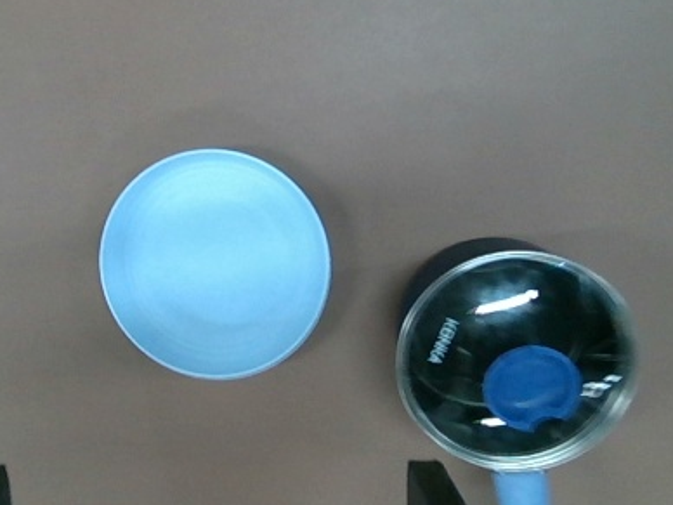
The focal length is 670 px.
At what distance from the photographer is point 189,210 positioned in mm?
580

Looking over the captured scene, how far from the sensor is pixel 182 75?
21.95 inches

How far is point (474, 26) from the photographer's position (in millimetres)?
550

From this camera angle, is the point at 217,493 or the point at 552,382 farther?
the point at 217,493

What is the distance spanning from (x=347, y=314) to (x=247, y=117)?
7.62 inches

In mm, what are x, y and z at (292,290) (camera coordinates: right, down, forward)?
(-40, 33, 593)

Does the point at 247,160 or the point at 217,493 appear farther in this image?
the point at 217,493

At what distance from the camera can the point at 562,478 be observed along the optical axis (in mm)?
630

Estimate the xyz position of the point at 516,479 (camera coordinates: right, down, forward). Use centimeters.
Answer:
(14.1, 18.1, 56.0)

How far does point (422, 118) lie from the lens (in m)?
0.566

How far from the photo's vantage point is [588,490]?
632 mm

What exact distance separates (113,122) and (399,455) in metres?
0.394

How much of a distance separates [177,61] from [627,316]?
15.93 inches

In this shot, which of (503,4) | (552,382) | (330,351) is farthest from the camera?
(330,351)

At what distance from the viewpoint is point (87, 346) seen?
606 millimetres

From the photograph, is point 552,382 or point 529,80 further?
point 529,80

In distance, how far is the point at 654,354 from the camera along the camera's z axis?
1.990 feet

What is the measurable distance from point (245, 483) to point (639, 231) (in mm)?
411

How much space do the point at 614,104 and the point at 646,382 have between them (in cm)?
23.8

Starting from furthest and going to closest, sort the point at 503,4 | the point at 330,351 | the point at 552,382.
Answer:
the point at 330,351 → the point at 503,4 → the point at 552,382

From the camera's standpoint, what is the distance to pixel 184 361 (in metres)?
0.594

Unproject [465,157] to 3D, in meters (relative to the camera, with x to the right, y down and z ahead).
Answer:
(0.105, -0.080, 0.572)

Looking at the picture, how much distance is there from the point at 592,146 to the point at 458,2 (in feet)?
0.524
